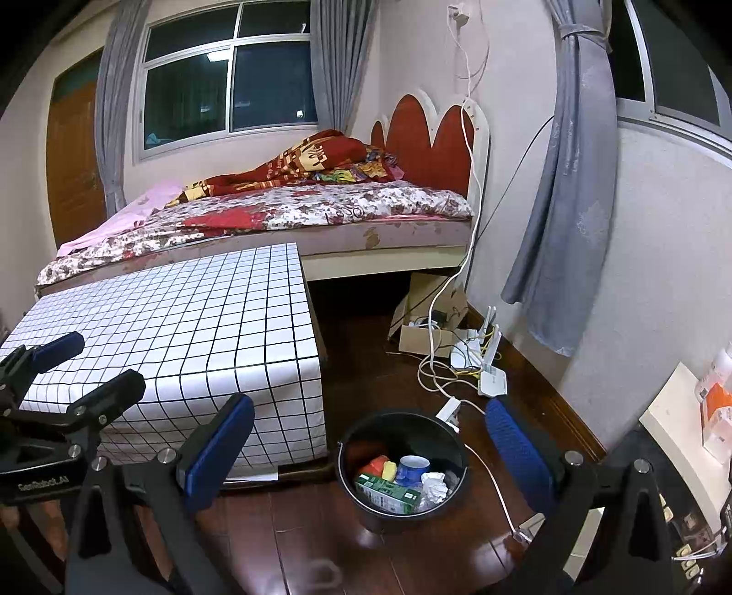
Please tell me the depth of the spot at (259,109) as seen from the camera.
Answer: 168.0 centimeters
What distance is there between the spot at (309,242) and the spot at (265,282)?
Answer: 34.7 centimeters
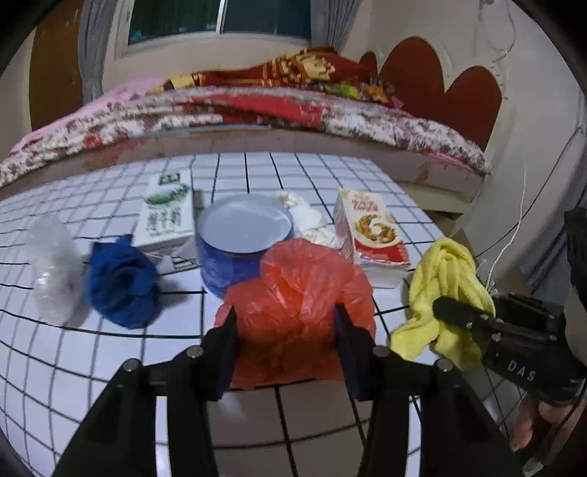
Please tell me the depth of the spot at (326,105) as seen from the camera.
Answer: 45.2 centimeters
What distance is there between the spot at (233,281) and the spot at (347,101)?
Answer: 101.2 centimeters
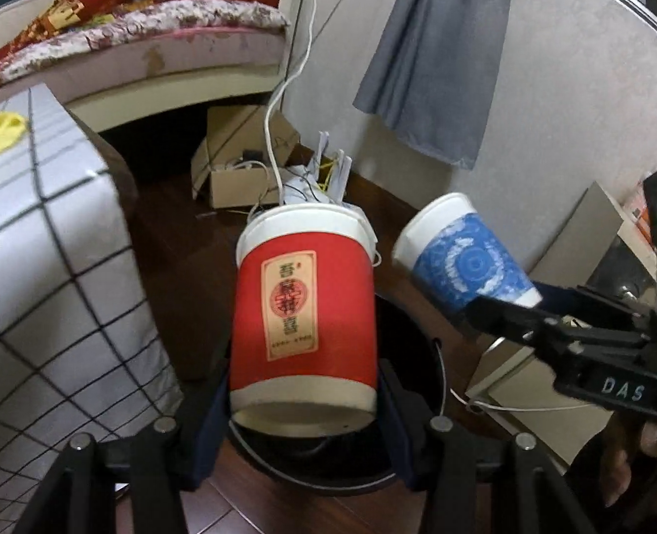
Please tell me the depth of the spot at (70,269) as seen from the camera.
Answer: 9.0 centimeters
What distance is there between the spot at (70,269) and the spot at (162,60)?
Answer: 68.7 centimeters
